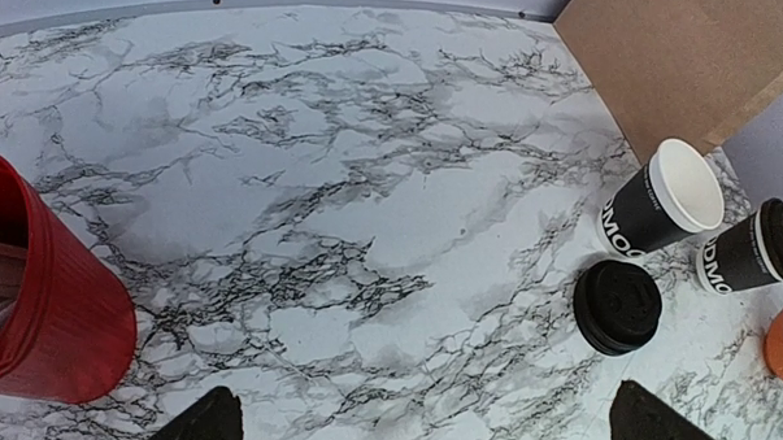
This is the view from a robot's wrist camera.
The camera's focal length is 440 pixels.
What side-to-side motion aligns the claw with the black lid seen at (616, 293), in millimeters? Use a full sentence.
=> The left/right gap between the gripper fingers and the black lid seen at (616, 293) measures 169 millimeters to the right.
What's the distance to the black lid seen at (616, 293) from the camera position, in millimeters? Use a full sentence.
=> The distance from the camera to the black lid seen at (616, 293) is 350 millimeters.
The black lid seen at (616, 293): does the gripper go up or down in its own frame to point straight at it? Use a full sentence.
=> In the gripper frame, pointing straight at the black lid seen at (616, 293) requires the gripper to move down.
